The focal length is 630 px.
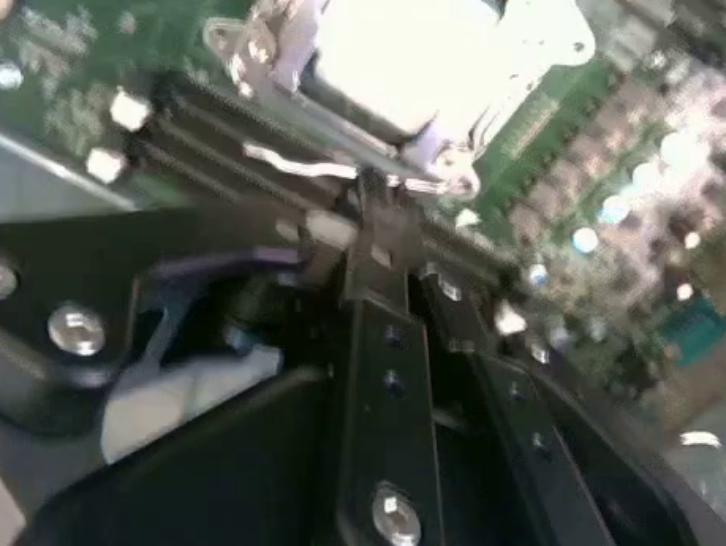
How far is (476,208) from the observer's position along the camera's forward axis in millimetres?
220

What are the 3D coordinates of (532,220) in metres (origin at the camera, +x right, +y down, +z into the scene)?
(0.058, -0.018, 0.219)

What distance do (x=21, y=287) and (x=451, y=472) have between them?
2.27 inches

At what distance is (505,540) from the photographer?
76 mm

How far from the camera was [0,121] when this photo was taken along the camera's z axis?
0.198 metres

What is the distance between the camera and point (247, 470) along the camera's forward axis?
68mm

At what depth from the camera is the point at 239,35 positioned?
0.604ft

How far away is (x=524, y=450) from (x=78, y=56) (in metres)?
0.176

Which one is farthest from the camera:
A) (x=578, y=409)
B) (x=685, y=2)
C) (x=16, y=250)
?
(x=685, y=2)

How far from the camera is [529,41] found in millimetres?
184

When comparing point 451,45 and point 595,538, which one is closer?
point 595,538

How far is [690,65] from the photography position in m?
0.194

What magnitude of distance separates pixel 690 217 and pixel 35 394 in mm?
220

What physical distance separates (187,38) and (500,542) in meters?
0.166

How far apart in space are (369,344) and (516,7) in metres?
0.131

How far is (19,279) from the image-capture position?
0.070 metres

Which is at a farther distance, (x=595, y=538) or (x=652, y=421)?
(x=652, y=421)

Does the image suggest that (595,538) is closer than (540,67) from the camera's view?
Yes

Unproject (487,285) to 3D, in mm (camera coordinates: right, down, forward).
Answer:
(46, 4, 235)

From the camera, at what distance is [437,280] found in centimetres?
12.6

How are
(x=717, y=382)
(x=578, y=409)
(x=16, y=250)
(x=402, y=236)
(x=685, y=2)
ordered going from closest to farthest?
1. (x=16, y=250)
2. (x=578, y=409)
3. (x=402, y=236)
4. (x=685, y=2)
5. (x=717, y=382)

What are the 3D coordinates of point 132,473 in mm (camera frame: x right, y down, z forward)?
(-22, 20, 61)

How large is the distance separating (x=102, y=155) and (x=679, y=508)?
17.2 cm
